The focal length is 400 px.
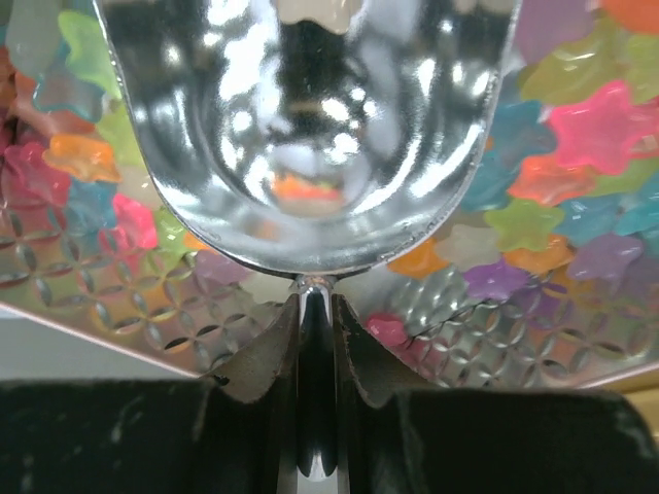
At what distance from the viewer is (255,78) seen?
0.304 feet

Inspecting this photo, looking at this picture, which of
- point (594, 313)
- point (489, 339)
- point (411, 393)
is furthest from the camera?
point (489, 339)

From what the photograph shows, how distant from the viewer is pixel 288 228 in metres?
0.110

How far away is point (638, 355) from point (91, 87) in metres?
0.172

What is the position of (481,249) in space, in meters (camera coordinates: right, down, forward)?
(0.050, 0.000, 0.133)

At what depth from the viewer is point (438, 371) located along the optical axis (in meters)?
0.159

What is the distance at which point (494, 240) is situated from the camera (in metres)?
0.129

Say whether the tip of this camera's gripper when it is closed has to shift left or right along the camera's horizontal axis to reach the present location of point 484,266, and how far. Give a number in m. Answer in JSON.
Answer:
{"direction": "right", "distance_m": 0.057}

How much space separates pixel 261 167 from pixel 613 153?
91 millimetres

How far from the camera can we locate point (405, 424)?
0.114 ft

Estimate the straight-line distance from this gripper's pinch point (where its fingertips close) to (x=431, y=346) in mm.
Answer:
51

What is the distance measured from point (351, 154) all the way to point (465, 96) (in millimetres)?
31

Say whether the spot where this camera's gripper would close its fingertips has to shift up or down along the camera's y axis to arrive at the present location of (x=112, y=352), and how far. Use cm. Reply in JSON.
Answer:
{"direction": "down", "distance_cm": 3.9}

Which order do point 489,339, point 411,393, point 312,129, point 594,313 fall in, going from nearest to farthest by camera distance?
point 411,393 → point 312,129 → point 594,313 → point 489,339

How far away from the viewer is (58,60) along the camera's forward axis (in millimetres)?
103

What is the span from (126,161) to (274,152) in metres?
0.056

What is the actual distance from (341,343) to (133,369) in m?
0.198

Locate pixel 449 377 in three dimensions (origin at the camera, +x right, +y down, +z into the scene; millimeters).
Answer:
(47, 49, 156)

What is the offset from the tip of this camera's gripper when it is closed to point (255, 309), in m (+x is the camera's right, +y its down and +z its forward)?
(-0.026, 0.003, 0.012)

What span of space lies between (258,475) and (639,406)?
0.127 metres

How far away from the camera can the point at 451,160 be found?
0.105m

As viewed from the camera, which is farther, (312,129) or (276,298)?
(276,298)

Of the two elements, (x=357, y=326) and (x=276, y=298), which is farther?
(x=276, y=298)

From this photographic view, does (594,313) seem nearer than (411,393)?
No

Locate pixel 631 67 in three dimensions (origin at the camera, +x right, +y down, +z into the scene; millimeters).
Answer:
(69, -42, 91)

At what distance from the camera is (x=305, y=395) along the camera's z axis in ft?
0.328

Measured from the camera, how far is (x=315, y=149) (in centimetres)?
9.9
